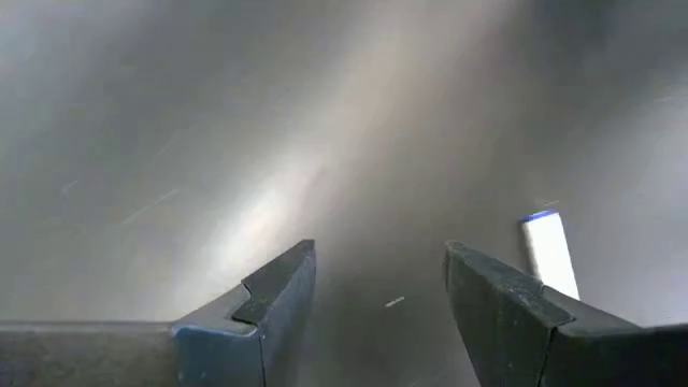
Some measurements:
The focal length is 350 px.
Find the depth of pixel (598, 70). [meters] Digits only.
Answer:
0.186
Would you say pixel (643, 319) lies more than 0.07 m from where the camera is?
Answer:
Yes.
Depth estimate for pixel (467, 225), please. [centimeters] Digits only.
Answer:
16.4
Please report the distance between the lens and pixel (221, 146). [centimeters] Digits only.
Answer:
16.8
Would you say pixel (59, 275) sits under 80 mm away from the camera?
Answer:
No.
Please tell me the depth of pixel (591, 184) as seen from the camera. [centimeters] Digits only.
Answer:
17.1
